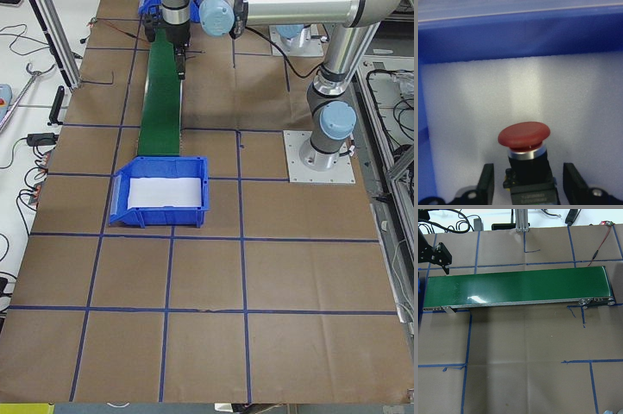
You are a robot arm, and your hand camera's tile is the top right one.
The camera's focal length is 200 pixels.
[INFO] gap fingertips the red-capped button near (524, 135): 0.038 metres.
